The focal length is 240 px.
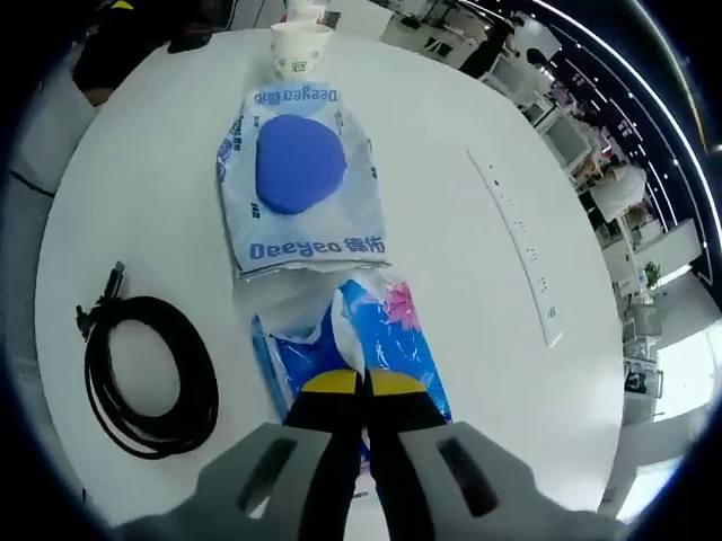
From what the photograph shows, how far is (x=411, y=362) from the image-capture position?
12.8 cm

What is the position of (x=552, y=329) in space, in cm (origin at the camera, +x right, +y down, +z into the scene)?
(24.5, 8.2, 23.2)

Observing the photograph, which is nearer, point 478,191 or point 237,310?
point 237,310

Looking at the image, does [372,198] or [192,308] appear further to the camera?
[372,198]

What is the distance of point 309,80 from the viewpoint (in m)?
0.221

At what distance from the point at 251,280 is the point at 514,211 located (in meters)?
0.331

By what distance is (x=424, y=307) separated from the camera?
0.178m

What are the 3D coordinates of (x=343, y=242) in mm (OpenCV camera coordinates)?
(-14, -16, 156)

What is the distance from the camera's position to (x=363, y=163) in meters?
0.188

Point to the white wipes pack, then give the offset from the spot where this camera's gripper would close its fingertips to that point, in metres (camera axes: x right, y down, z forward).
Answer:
[296,186], offset (-0.062, -0.114, 0.035)

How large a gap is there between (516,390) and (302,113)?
0.353 m

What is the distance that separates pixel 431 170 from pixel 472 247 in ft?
0.314

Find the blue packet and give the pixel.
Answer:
(361, 349)

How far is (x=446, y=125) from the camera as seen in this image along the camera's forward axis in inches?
11.91

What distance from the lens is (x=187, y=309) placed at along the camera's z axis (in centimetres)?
12.0

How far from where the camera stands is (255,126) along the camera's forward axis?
176mm

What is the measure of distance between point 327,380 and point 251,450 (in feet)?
0.151

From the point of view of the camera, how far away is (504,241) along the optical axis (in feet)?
0.807

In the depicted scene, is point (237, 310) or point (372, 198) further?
point (372, 198)
